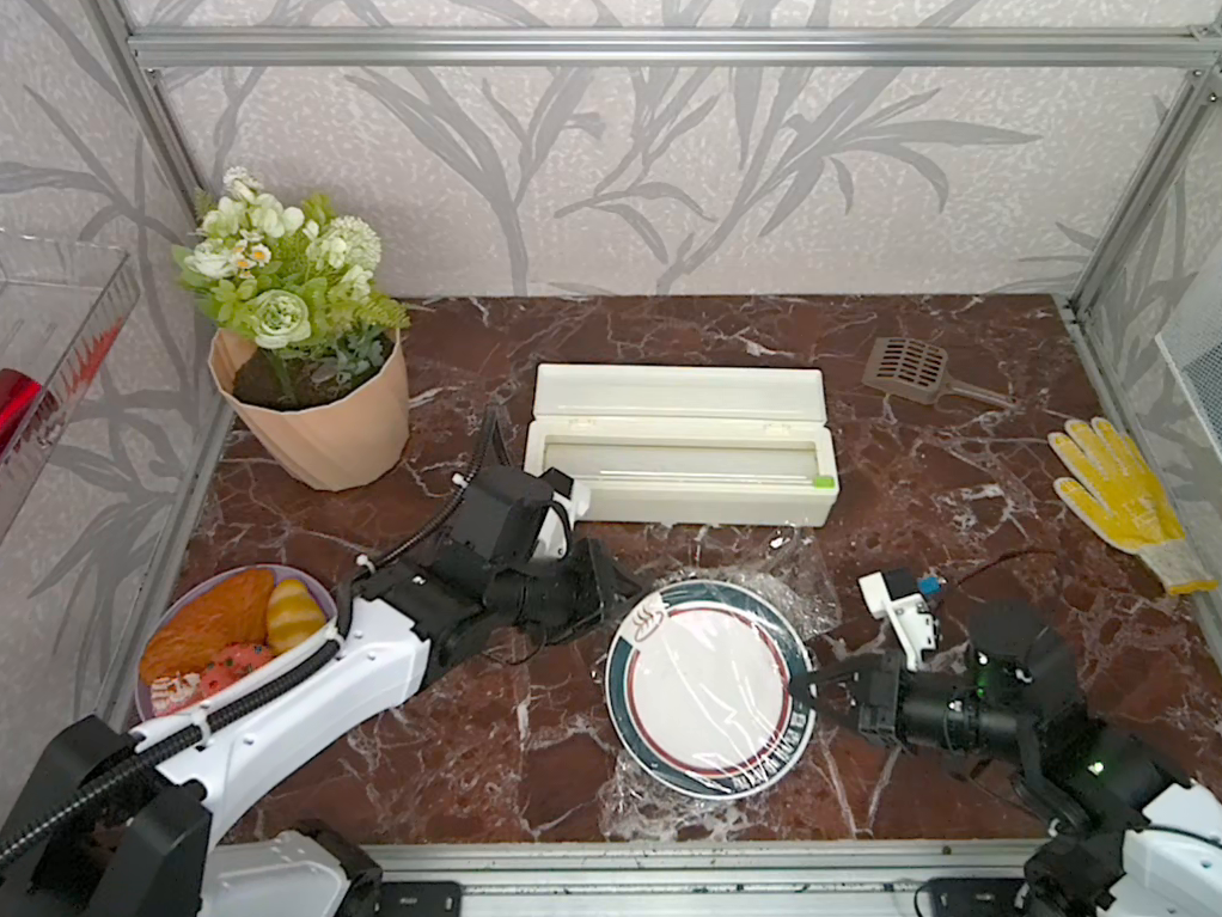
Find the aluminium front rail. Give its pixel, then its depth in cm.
(628, 915), 76.3 cm
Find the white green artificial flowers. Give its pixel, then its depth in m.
(287, 285), 0.856 m
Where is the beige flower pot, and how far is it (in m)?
(354, 439), 0.917 m
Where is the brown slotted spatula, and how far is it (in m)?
(916, 371), 1.122 m
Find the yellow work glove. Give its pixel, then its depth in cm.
(1120, 499), 102.4 cm
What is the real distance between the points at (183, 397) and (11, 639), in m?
0.377
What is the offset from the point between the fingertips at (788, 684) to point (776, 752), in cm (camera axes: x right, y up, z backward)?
-1.6, -4.5, 3.1
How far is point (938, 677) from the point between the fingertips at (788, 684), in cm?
12.7
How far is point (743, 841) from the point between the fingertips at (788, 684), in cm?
16.5
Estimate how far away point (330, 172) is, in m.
1.114
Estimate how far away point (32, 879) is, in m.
0.422
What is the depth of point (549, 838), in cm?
79.9
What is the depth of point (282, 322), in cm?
83.1
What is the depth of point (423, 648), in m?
0.579
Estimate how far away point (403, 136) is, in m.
1.073
